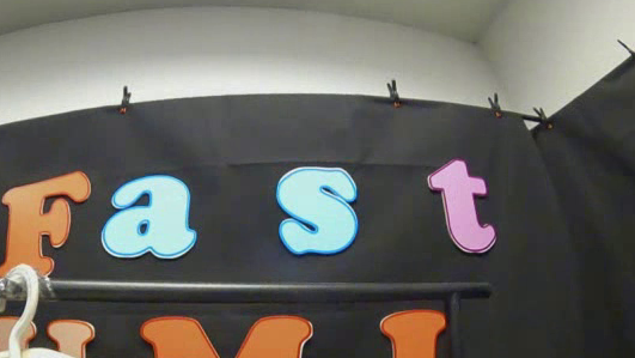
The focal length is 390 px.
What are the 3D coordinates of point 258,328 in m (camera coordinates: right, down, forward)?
(-0.113, 0.345, 0.723)

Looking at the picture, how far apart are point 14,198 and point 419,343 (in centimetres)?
112.5

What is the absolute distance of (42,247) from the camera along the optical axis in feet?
2.446

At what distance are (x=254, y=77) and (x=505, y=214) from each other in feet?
3.559

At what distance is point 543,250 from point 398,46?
1479 mm

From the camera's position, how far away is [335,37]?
6.202 feet

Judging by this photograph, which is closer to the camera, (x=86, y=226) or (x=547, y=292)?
(x=86, y=226)

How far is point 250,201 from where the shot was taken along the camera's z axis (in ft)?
2.969

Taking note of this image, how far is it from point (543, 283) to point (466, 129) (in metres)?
0.582

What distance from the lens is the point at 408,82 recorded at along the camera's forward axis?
181.9 cm

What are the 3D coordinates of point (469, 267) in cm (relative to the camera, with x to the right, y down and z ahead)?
(40.3, 23.0, 92.2)

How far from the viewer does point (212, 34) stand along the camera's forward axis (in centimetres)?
166.7

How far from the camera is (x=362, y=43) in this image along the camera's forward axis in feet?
6.315

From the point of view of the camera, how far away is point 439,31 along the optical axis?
2348 millimetres

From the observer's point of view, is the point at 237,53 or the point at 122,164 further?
the point at 237,53

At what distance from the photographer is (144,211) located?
0.855m

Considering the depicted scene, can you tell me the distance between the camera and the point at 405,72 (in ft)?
6.128

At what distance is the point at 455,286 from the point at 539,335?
754 millimetres

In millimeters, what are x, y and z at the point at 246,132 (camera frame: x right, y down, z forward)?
(-185, -148, 1034)

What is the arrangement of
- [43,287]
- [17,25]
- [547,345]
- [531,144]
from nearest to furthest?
1. [43,287]
2. [547,345]
3. [531,144]
4. [17,25]

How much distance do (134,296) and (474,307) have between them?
852 millimetres

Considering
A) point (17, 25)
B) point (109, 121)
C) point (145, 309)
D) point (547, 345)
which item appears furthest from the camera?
point (17, 25)

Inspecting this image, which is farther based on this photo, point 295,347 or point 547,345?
point 547,345
